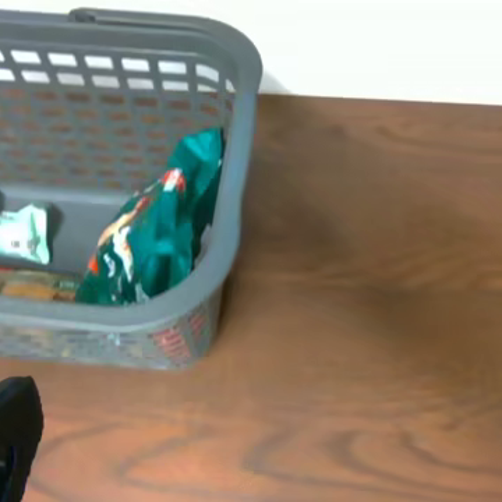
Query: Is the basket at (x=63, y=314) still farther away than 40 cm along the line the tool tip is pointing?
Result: No.
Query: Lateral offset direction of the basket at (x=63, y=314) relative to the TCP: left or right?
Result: Left.
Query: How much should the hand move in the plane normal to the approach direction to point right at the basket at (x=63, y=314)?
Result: Left by 14.8 cm, down by 8.6 cm.
